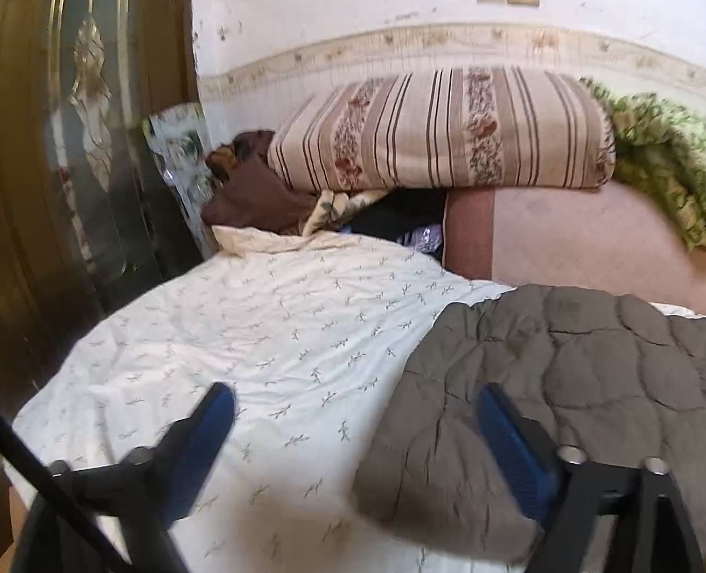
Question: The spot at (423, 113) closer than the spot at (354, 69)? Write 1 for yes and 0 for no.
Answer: 1

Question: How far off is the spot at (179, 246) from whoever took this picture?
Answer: The distance from the camera to the spot at (179, 246) comes out to 1.019 metres.

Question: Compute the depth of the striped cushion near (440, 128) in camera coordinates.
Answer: In this image, the depth of the striped cushion near (440, 128) is roughly 0.572 metres.

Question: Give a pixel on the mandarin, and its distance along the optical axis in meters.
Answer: This image doesn't seem to have a mandarin in it.

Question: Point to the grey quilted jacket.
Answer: (601, 397)

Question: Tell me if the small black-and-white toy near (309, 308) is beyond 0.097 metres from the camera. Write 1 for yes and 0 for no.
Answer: There isn't a small black-and-white toy in this view.

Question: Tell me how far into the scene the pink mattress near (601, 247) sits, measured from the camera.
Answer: The distance from the camera to the pink mattress near (601, 247) comes out to 0.494 metres.

